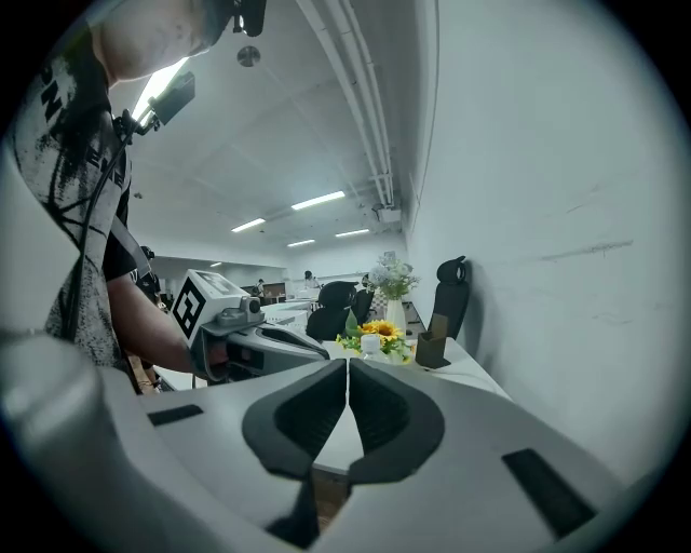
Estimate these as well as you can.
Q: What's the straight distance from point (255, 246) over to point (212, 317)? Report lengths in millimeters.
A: About 6010 millimeters.
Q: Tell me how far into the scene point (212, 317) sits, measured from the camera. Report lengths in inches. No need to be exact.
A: It's roughly 6 inches from the lens.
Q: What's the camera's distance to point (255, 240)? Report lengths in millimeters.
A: I'd estimate 5200 millimeters.
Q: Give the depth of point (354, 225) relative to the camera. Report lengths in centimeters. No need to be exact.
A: Around 567 centimeters.
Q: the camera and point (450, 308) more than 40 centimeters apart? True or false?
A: True.
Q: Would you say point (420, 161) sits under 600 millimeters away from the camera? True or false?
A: False.
